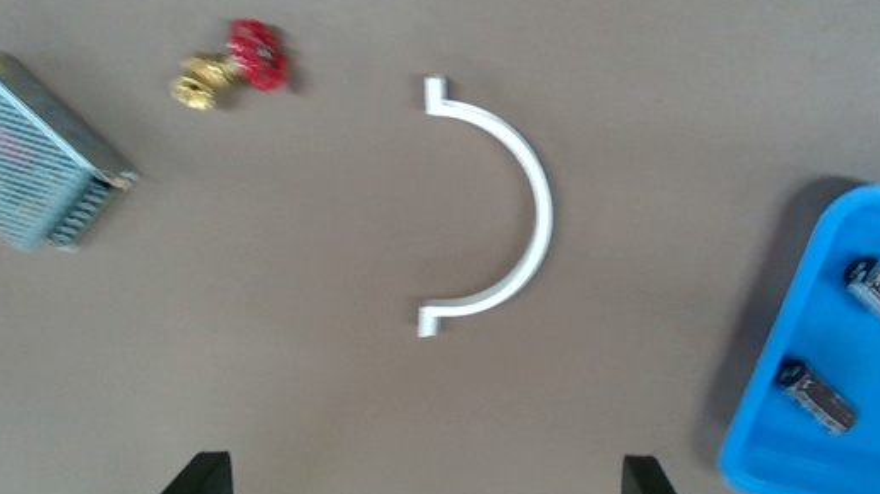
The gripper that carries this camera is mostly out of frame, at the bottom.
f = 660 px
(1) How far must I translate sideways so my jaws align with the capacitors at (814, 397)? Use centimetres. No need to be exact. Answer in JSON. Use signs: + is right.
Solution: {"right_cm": 27}
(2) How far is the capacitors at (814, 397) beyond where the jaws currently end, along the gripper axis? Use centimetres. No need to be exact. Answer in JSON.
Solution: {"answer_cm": 33}
